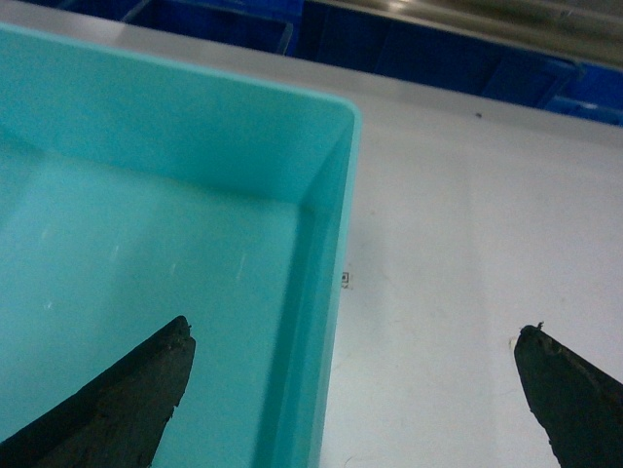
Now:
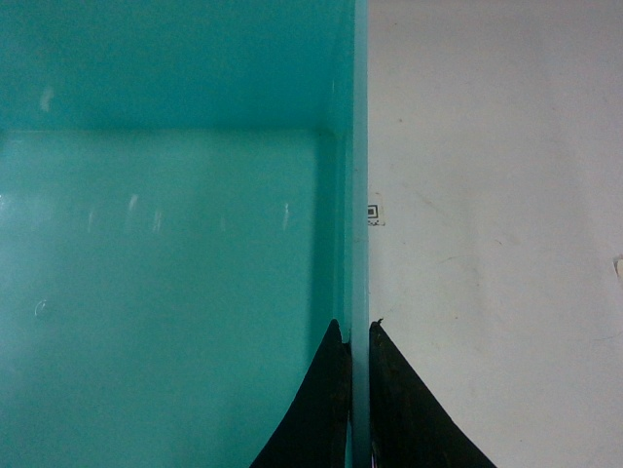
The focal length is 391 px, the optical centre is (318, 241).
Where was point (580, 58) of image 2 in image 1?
[501, 194]
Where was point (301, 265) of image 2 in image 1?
[286, 309]
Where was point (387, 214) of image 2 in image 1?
[355, 281]
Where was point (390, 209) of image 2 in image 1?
[358, 277]
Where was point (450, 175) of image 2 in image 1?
[403, 260]
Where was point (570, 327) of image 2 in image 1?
[474, 384]
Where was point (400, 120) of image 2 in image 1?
[373, 213]
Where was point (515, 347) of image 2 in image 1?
[434, 393]
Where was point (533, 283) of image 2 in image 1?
[453, 348]
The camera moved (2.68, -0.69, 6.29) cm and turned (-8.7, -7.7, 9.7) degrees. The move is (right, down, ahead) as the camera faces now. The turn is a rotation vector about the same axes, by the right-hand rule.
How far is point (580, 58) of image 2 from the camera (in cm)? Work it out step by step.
In image 1: (501, 194)
Lens distortion: small
Without the rotation = (501, 194) rotated by (8.7, 7.7, -9.7) degrees = (561, 87)
Parallax in y = 87 − 58 = 29 px
Pixels from centre = 87 − 241 = -154 px
Depth = (focal length × move down − pixels from centre × move ahead) / parallax = (391 × (-0.69) − (-154) × 6.29) / 29 = (-269.79 − (-968.66)) / 29 = 698.87 / 29 = 24.1 cm
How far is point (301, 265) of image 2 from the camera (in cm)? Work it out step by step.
In image 1: (286, 309)
Lens distortion: small
Without the rotation = (286, 309) rotated by (8.7, 7.7, -9.7) degrees = (345, 249)
Parallax in x = 345 − 301 = 44 px
Pixels from centre = 345 − 318 = 27 px
Depth = (focal length × move right − pixels from centre × move ahead) / parallax = (391 × 2.68 − 27 × 6.29) / 44 = (1047.88 − 169.83) / 44 = 878.05 / 44 = 20.0 cm
